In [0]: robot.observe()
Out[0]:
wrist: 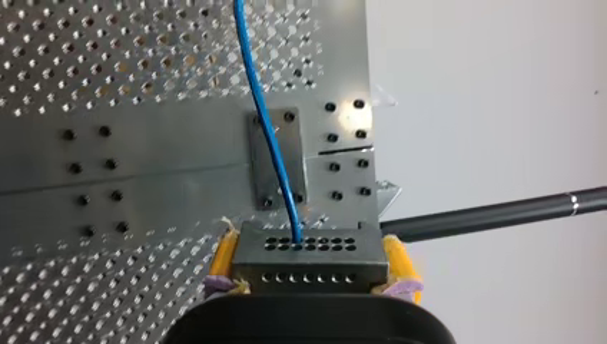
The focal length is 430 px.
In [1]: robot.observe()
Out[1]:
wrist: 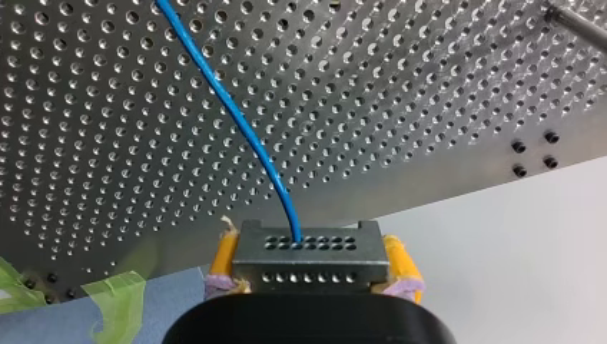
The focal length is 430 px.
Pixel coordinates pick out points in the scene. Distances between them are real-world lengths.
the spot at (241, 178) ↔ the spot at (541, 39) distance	27.7 cm
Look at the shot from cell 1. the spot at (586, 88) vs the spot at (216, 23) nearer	the spot at (216, 23)
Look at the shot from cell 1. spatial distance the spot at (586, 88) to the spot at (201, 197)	35.8 cm
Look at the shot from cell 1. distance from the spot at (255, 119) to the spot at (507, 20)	21.2 cm
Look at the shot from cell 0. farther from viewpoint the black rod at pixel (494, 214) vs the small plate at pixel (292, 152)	the black rod
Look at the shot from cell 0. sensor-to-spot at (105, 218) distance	40.9 cm
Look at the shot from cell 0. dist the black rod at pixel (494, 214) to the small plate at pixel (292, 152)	26.1 cm
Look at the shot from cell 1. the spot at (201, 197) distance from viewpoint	42.1 cm
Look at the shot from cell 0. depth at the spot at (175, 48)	39.3 cm
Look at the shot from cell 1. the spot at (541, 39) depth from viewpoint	33.9 cm
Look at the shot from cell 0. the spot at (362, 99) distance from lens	43.0 cm
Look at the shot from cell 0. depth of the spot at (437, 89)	44.5 cm
